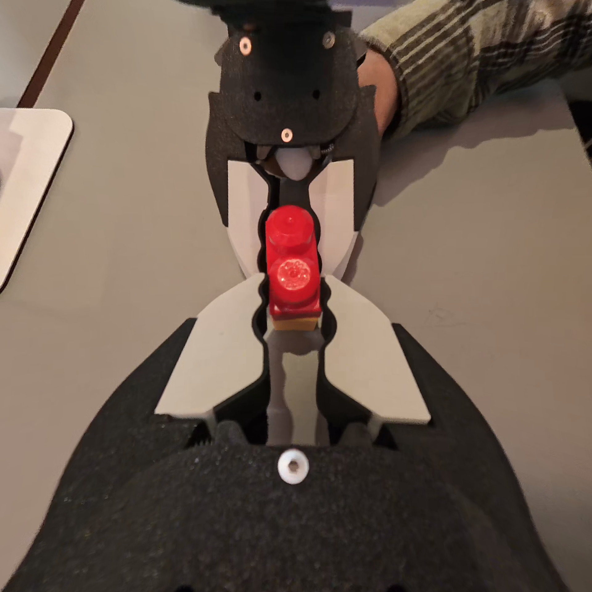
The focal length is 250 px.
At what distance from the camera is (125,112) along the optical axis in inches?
10.70

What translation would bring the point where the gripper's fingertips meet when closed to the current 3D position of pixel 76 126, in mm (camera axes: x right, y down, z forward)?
(-236, -173, 124)

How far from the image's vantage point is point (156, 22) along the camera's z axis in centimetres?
31.7

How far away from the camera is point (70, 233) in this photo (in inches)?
8.98

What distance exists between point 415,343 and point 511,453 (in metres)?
0.163

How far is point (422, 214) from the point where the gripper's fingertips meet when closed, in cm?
15.7

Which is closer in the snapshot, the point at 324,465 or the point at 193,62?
the point at 324,465

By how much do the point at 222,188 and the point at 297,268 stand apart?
0.076 m

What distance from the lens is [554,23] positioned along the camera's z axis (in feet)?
0.615

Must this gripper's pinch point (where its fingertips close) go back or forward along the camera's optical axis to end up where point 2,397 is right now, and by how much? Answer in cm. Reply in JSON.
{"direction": "forward", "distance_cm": 4.3}

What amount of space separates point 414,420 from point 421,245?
19.0 cm

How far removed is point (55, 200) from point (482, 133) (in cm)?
42.7

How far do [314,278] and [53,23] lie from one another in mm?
508

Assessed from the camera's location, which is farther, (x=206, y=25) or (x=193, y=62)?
(x=206, y=25)

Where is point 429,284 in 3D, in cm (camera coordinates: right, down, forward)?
(11.1, -1.0, 20.7)

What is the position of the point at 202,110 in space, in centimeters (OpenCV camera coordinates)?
(-10.2, -20.2, 27.1)

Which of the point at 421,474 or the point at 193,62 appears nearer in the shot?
the point at 421,474

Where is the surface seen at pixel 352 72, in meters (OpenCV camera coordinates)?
(0.028, -0.109, 0.121)

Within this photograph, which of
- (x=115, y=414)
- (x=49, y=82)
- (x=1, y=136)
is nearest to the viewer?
(x=115, y=414)

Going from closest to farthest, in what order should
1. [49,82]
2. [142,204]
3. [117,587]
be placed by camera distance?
[117,587] → [142,204] → [49,82]

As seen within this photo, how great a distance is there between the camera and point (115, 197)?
239 mm

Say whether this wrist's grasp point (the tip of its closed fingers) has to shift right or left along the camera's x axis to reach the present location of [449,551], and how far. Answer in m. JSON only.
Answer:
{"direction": "right", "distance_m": 0.025}

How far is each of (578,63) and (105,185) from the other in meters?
0.440

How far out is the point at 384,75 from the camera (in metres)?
0.174

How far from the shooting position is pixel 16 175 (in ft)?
0.802

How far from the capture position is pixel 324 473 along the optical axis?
0.160ft

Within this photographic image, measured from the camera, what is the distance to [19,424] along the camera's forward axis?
7.11 inches
